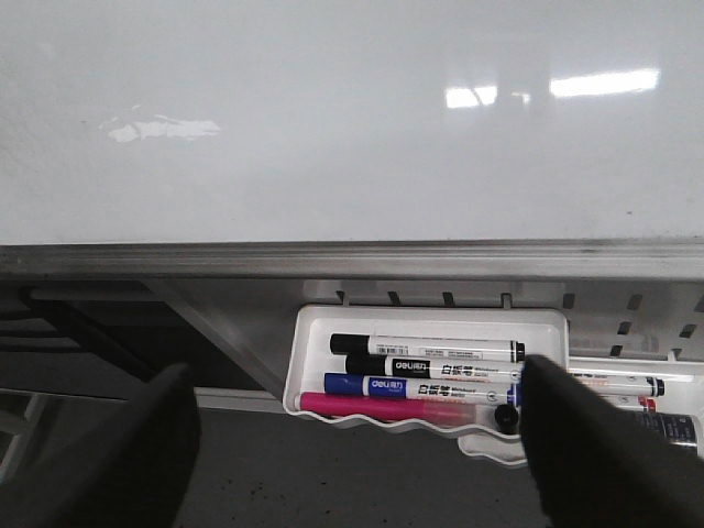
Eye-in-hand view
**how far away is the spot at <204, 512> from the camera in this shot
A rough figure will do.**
About 44 in.

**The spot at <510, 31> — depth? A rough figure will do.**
Somewhere near 9 in.

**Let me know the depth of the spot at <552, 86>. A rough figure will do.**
Roughly 9 in from the viewpoint.

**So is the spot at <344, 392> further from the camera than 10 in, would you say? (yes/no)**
Yes.

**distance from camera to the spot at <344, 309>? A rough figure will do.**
Approximately 17 in.

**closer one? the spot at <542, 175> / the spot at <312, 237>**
The spot at <542, 175> is the nearer one.

